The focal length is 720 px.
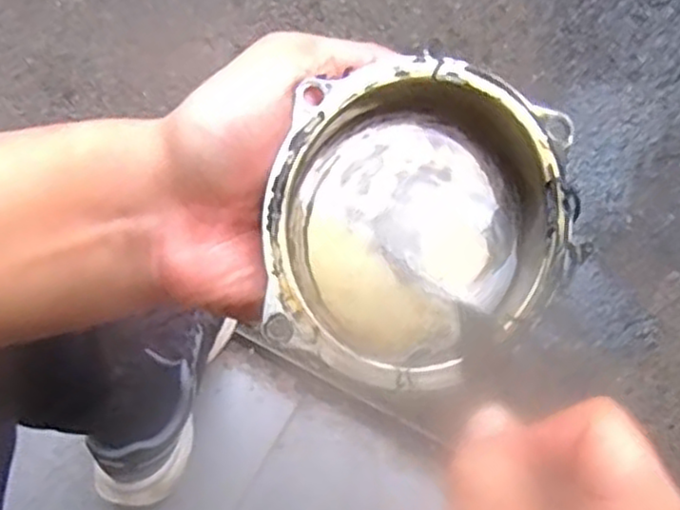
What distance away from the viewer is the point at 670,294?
795 mm

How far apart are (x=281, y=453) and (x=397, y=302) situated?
552 millimetres

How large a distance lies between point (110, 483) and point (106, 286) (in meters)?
0.530

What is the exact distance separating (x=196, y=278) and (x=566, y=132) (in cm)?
13.3

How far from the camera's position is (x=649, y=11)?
2.988 feet

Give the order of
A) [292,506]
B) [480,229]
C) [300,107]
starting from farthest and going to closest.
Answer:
[292,506] > [480,229] > [300,107]

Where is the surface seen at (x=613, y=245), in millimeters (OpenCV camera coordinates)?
(320, -12, 817)

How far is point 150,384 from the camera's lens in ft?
2.027

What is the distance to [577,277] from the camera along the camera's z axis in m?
0.806

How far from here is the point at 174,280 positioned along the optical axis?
0.790ft

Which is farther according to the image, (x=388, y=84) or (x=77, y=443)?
(x=77, y=443)

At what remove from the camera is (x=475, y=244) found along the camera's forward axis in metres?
0.265

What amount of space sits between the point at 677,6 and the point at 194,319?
2.370 ft

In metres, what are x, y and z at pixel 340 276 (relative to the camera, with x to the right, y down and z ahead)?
(0.001, 0.008, 0.261)

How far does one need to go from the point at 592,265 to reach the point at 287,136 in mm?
655

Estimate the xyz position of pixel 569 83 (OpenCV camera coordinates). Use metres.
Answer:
(0.287, -0.215, 0.883)

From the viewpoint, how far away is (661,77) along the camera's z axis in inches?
34.78

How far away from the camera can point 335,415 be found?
78.2 cm

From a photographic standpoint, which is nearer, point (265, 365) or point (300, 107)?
point (300, 107)

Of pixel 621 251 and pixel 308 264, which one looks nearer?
pixel 308 264

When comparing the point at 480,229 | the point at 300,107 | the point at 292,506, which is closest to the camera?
the point at 300,107

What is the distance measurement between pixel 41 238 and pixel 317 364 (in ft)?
1.912

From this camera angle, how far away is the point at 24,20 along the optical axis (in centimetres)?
95.3
